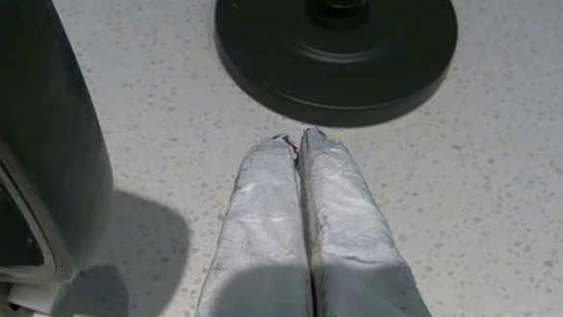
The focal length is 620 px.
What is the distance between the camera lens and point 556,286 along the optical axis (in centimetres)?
30.3

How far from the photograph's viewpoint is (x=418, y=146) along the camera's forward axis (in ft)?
1.117

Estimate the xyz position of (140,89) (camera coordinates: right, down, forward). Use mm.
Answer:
(-79, -38, 344)

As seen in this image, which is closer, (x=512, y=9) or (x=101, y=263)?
(x=101, y=263)

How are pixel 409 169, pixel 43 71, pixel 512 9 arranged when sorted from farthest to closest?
pixel 512 9
pixel 409 169
pixel 43 71

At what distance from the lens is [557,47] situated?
389 mm

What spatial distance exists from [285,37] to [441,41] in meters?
0.089

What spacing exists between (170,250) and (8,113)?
0.602 feet

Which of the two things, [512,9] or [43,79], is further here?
[512,9]

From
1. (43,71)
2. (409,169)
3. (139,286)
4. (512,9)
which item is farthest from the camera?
(512,9)

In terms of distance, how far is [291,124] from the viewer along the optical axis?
342mm

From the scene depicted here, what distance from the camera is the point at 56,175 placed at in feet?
0.466

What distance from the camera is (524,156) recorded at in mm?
343

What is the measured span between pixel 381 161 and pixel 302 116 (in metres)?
0.049

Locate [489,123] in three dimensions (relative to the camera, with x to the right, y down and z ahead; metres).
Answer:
(0.115, -0.019, 0.353)

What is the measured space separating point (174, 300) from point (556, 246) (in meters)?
0.190

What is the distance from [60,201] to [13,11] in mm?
51

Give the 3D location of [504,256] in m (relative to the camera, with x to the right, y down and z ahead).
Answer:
(0.109, 0.048, 0.310)

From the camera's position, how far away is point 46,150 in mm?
135

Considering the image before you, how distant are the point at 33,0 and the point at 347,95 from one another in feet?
0.759

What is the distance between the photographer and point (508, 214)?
0.323 meters

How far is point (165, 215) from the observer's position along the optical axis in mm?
304

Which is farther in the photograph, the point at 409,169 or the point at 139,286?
the point at 409,169
